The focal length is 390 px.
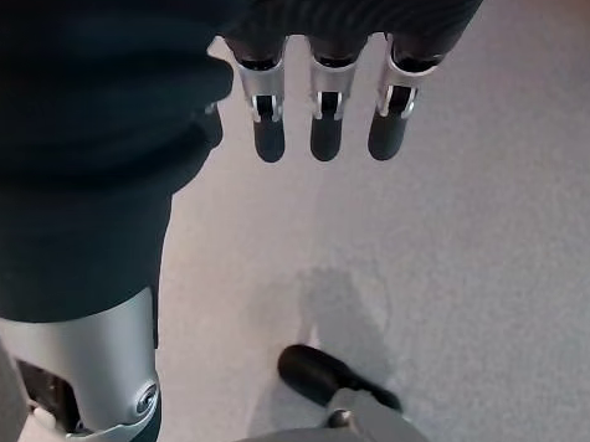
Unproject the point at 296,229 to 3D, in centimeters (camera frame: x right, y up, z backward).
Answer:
(0.2, -1.5, -68.2)

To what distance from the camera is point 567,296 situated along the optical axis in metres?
0.607

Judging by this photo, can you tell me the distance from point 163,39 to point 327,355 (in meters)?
0.601

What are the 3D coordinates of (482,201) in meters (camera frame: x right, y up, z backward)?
(0.313, 0.031, -0.666)

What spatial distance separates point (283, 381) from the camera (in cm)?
60.6

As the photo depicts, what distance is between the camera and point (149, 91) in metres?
0.063

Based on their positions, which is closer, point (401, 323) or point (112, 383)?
point (112, 383)

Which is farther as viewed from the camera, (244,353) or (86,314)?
(244,353)

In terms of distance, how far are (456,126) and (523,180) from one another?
0.479ft

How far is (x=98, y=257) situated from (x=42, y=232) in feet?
0.036

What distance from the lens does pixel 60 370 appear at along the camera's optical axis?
89 mm

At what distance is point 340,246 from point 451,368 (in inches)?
9.86

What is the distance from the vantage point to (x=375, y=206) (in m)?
0.681

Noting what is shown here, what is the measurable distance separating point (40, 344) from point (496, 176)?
0.721 metres

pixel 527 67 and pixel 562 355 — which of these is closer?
pixel 562 355

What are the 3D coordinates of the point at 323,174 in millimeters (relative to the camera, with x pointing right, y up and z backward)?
(51, 83, -710)

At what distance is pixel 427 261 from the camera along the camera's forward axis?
643mm

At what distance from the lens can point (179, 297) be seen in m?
0.663

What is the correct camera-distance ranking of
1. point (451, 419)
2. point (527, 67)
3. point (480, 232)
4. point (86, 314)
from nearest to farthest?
point (86, 314)
point (451, 419)
point (480, 232)
point (527, 67)

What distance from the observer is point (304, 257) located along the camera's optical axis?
26.17 inches

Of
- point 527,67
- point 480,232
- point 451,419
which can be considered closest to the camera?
point 451,419

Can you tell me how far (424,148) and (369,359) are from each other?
0.377 m

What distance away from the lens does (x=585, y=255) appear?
2.048ft
